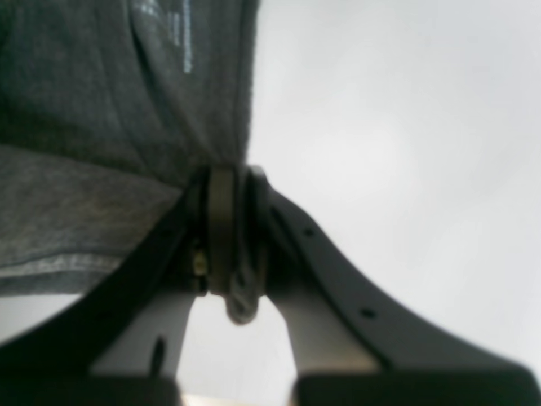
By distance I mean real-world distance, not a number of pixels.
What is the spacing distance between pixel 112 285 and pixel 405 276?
0.457 feet

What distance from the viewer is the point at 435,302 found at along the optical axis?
16.6 cm

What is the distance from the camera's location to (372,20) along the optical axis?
0.124 m

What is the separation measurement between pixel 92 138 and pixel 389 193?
13.1cm

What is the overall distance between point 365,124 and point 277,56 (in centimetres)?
4.7

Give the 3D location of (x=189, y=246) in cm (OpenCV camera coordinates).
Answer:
(-2.3, 1.2, 8.6)

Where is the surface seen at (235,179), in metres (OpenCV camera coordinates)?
(-0.012, -0.008, 0.098)

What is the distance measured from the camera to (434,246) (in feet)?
0.510

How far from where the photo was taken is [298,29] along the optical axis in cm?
12.2

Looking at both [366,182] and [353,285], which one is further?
[366,182]

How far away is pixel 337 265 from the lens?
74 mm

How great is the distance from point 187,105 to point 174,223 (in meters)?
0.053

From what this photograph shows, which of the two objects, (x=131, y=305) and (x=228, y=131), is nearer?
(x=131, y=305)

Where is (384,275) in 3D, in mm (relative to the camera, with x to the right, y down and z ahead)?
(55, 35, 158)

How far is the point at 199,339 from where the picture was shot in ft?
0.489

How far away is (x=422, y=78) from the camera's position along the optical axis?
0.438 feet

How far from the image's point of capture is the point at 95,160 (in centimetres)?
12.3

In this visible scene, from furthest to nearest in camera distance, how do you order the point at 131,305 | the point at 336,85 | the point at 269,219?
the point at 336,85 → the point at 269,219 → the point at 131,305

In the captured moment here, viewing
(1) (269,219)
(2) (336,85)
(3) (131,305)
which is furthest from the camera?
(2) (336,85)

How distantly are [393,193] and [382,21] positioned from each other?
71mm

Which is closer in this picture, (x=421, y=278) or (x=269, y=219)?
(x=269, y=219)

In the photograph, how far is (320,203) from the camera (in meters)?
0.144

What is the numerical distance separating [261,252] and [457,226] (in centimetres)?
10.7
